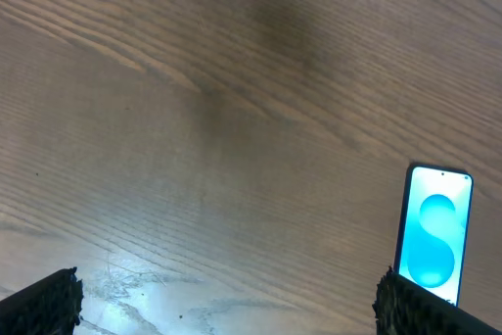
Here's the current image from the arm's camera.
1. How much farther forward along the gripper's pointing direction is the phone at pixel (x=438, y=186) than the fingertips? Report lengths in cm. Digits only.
23.5
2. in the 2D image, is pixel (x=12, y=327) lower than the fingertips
yes
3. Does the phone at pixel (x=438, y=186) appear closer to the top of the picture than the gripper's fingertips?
yes
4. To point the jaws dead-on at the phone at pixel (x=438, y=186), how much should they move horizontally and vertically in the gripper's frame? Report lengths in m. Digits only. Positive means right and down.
+0.227, +0.089
